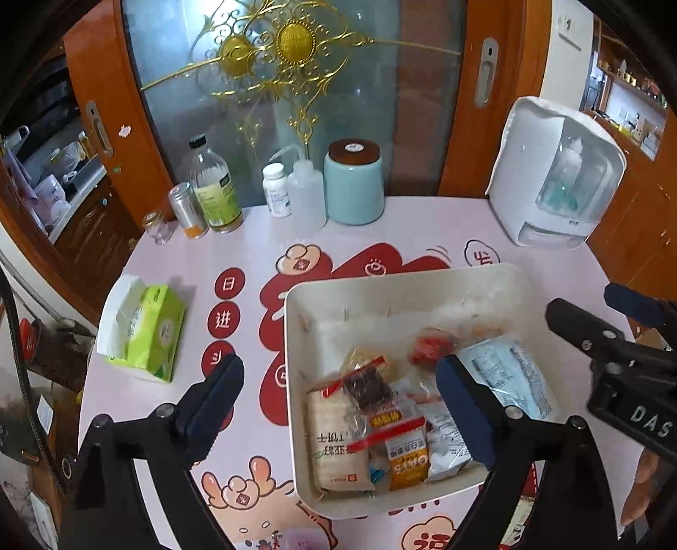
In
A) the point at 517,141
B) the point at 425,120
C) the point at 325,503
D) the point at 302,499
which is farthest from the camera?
the point at 425,120

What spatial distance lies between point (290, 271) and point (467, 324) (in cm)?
28.5

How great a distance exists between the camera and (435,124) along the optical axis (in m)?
0.430

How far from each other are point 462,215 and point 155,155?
0.658 meters

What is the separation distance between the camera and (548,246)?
42.6 cm

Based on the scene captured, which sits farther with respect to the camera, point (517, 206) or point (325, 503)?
point (517, 206)

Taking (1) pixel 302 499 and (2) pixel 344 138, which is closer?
(1) pixel 302 499

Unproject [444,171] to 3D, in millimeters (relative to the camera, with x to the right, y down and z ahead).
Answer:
(240, -258, 507)

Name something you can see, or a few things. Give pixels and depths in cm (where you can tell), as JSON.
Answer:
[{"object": "light blue pouch", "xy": [508, 372], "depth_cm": 21.4}, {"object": "white appliance", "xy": [554, 174]}, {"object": "cream plastic bin", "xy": [292, 339], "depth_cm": 27.3}, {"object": "beige cracker pack", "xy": [334, 444], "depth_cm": 23.2}, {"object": "orange oat bar", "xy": [406, 457], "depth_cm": 22.4}, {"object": "teal canister", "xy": [353, 182], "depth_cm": 39.7}]

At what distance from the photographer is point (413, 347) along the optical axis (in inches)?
12.94

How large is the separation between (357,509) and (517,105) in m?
0.626

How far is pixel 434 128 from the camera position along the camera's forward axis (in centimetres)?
43.8

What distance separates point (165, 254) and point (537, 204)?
0.725 metres

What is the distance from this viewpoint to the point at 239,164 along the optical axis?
1.566 feet

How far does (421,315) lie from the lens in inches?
14.05

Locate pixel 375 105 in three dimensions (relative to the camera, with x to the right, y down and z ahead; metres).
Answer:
(0.075, -0.344, 0.405)

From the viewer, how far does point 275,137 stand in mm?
442

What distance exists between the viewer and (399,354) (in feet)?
1.065
